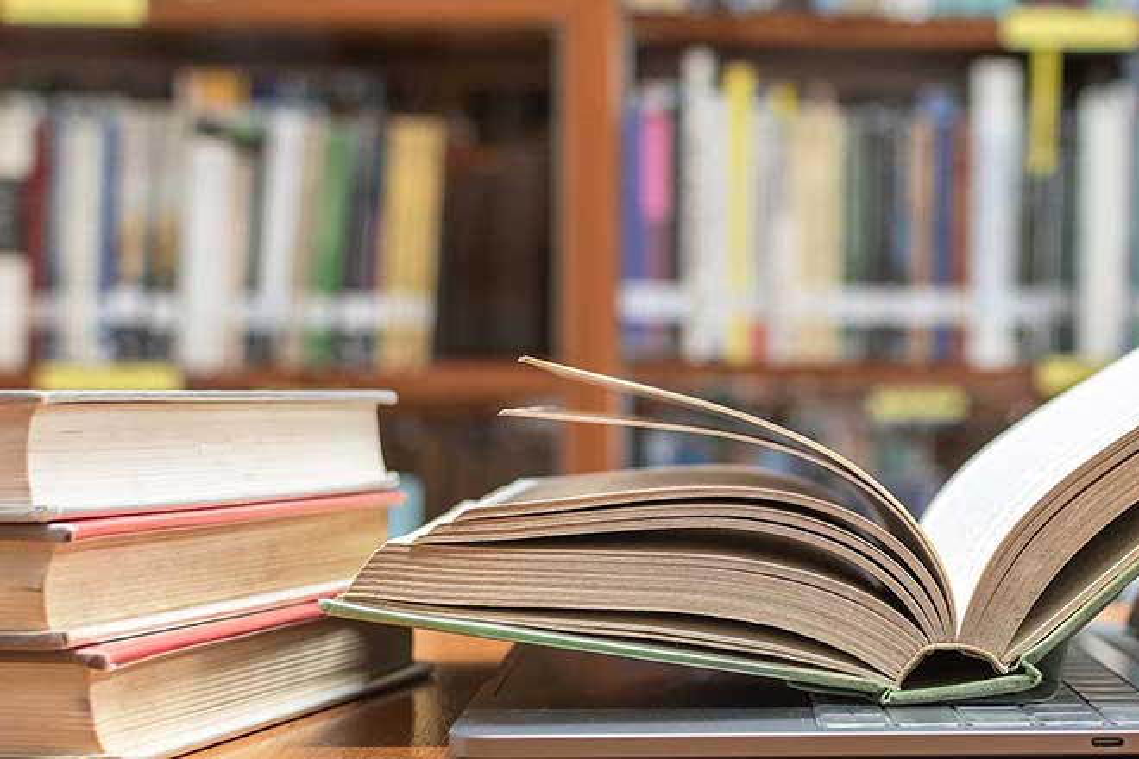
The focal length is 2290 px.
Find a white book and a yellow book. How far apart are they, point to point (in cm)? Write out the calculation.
White book: pixel (701, 206), depth ≈ 182.1 cm
Yellow book: pixel (737, 207), depth ≈ 182.3 cm
Gap across the image ≈ 2.9 cm
Depth gap = 182.3 - 182.1 = 0.2 cm
Total distance = √(gap across the image² + depth gap²) = √(2.9² + 0.2²) = 2.9 cm
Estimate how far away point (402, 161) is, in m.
1.853
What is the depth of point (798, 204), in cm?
182.7
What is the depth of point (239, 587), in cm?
91.9
